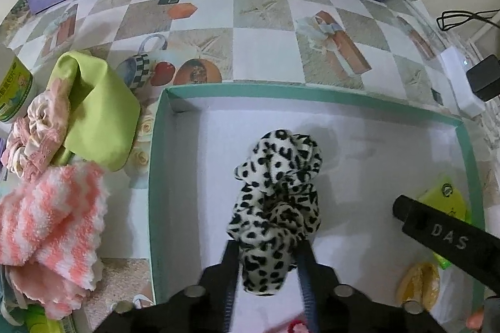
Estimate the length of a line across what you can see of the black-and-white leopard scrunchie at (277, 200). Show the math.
Actual size ≈ 9.1 cm
Edge pixels: (264, 296), (285, 129)
Size in pixels = sqrt((285 - 264)^2 + (296 - 129)^2) = 168 px
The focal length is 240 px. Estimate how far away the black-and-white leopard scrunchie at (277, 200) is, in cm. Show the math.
Depth = focal length * actual size / size in pixels = 240 * 9.1 / 168 = 13.0 cm
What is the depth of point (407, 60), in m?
0.231
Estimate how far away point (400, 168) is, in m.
0.188
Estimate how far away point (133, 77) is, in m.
0.164
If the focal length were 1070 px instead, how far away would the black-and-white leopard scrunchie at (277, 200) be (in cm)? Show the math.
Depth = focal length * actual size / size in pixels = 1070 * 9.1 / 168 = 58.0 cm
